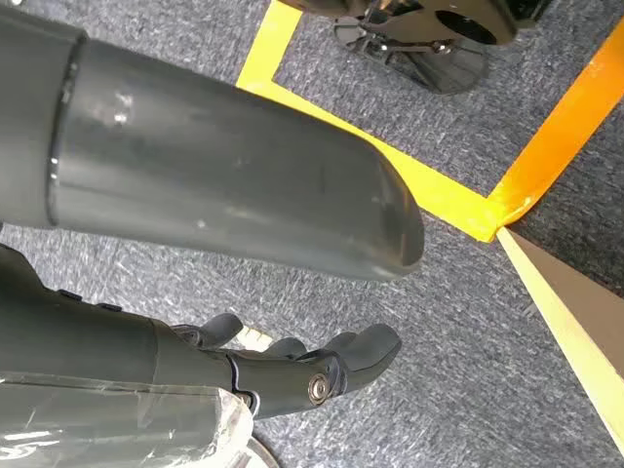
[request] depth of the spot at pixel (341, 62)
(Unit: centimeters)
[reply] 64.4 cm
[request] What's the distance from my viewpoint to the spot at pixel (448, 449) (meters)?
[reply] 0.679 m
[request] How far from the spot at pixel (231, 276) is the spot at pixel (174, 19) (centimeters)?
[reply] 46.6 cm
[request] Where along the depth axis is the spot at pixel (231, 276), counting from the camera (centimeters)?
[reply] 76.3 cm
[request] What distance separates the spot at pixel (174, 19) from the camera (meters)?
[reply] 0.720 m
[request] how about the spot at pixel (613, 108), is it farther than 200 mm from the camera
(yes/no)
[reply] yes
